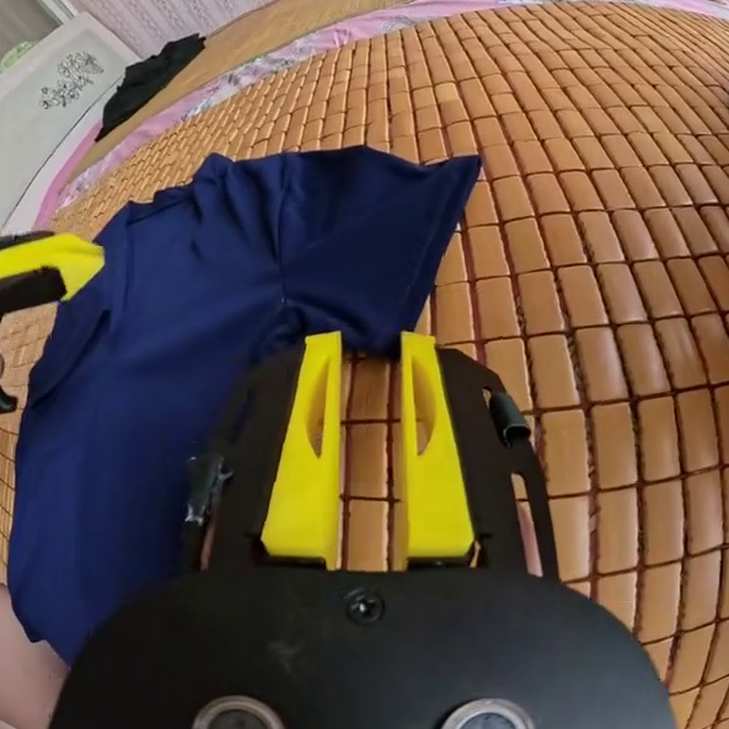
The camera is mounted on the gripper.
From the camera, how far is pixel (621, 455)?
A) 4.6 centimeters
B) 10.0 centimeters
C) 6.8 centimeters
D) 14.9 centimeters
D)
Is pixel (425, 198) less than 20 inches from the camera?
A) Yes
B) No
A)
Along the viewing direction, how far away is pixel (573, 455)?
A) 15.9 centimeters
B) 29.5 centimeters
A)
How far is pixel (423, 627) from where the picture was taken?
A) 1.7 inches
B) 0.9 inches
A)
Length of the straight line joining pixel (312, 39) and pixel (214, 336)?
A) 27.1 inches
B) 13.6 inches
A)
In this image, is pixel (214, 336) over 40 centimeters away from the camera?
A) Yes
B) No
B)
